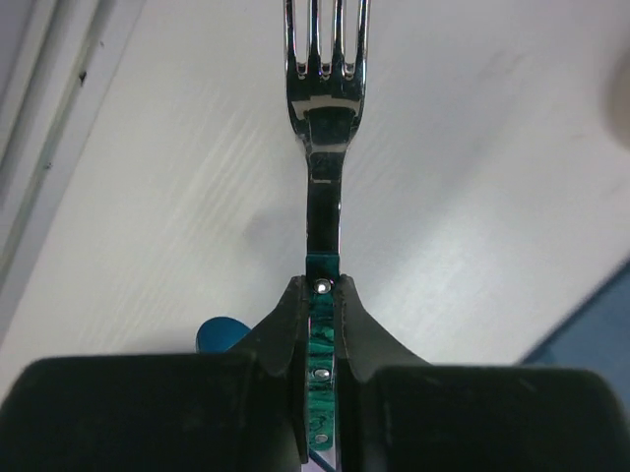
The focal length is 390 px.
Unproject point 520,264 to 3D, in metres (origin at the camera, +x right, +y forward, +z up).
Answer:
(0.116, 0.221, -0.016)

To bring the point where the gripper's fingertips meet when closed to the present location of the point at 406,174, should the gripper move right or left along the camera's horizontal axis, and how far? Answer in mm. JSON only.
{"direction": "right", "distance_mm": 45}

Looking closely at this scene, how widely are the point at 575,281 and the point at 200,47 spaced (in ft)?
0.800

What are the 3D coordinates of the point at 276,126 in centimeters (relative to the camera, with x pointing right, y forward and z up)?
(-2.3, 20.2, 5.8)

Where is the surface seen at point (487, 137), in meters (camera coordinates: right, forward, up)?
(0.087, 0.198, 0.052)

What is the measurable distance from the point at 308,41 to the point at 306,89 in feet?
0.047

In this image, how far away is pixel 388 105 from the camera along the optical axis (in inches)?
7.71

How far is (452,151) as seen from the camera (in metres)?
0.202

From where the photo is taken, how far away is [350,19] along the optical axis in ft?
0.389

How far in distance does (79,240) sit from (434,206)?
0.211m

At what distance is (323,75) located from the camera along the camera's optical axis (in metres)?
0.119

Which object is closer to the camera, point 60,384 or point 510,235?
point 60,384

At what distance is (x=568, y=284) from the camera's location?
22.4cm

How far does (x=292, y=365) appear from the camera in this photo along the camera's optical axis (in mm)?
76

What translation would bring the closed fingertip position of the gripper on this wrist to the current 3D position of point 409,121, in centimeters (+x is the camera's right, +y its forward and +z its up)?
(4.5, 4.9, 7.9)

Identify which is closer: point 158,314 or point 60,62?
point 60,62

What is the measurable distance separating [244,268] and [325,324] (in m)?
0.116

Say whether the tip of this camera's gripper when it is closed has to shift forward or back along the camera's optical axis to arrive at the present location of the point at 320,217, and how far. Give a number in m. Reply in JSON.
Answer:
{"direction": "back", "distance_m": 0.024}

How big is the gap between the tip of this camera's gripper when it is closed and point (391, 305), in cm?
9.8

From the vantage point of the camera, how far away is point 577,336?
235 mm

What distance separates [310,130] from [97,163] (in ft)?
0.499

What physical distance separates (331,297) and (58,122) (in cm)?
19.3

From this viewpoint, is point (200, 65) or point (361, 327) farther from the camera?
point (200, 65)

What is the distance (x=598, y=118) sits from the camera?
193 millimetres

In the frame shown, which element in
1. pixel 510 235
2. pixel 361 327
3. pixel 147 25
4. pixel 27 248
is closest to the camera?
pixel 361 327

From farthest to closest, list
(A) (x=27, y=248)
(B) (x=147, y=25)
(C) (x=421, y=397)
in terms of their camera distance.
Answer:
(A) (x=27, y=248)
(B) (x=147, y=25)
(C) (x=421, y=397)

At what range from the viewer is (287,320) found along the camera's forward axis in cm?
9.9
